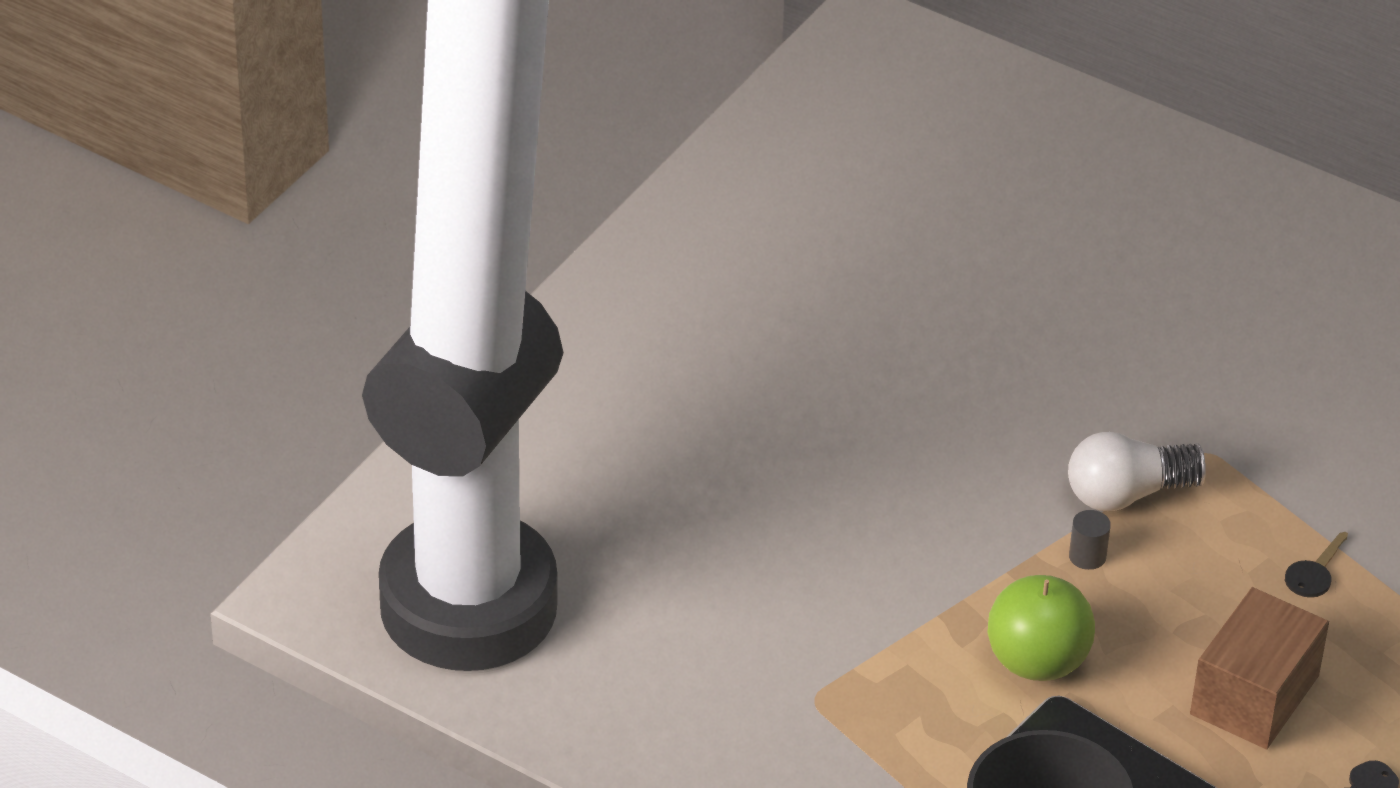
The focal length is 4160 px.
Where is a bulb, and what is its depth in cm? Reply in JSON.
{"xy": [1130, 469], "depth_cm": 239.3}
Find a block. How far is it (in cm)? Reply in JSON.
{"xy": [1259, 667], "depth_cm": 227.3}
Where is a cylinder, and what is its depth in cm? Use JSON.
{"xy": [1089, 539], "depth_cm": 237.0}
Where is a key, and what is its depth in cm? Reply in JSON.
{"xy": [1313, 572], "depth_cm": 238.6}
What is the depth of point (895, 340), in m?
2.523
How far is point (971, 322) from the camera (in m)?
2.536
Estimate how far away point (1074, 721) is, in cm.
229.3
